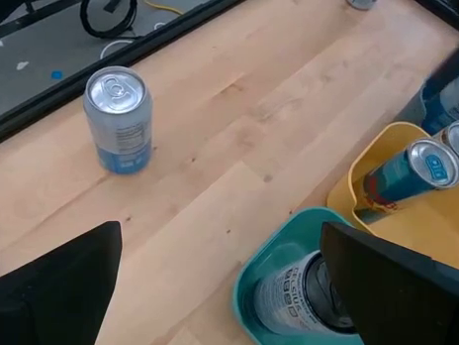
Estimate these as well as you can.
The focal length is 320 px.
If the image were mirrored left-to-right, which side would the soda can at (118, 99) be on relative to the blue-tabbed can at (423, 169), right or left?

right

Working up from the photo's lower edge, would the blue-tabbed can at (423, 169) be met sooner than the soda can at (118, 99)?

yes

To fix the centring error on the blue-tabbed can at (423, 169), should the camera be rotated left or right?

right

